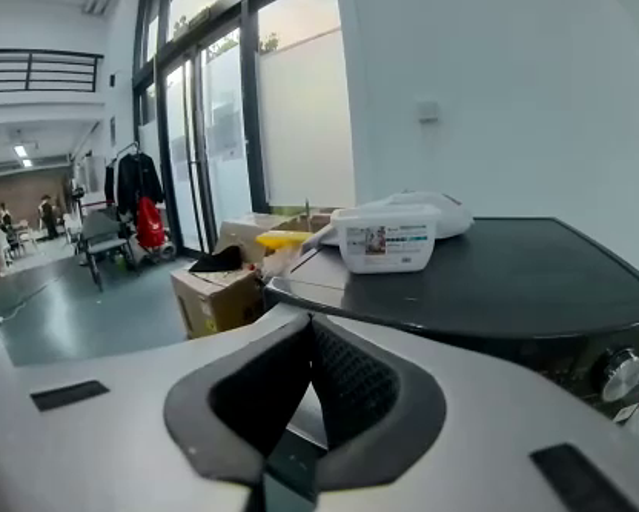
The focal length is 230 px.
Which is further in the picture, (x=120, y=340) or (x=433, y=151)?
(x=120, y=340)

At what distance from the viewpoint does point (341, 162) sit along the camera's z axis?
4.585 ft

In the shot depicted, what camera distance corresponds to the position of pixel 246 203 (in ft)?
6.461

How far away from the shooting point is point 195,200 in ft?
7.415

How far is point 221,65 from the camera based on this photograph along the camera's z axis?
156.2cm

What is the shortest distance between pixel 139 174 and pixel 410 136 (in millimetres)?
2863

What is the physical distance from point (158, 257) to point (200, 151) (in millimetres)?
1479

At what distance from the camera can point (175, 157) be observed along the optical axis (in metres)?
2.310

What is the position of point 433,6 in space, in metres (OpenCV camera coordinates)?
(0.527, -1.046, 0.586)

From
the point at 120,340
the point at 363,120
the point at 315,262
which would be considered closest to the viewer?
the point at 315,262

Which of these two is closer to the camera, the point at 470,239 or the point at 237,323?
the point at 470,239

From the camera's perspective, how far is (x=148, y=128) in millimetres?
2500

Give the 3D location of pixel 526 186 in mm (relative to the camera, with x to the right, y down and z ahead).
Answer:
(866, -240, 755)

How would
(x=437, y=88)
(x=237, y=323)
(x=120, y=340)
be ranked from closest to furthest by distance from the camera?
(x=437, y=88), (x=237, y=323), (x=120, y=340)

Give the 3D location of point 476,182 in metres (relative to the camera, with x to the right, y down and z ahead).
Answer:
(0.681, -0.286, 0.853)

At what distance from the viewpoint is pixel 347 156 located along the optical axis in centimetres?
136.1

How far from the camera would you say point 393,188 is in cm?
104.0

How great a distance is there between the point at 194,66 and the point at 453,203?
2.669 meters

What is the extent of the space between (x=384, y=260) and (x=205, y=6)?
2963 millimetres

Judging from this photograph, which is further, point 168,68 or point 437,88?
point 168,68

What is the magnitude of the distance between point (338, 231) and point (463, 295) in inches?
7.61

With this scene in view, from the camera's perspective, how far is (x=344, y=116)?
1265 millimetres

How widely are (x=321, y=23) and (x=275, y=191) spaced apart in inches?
50.99
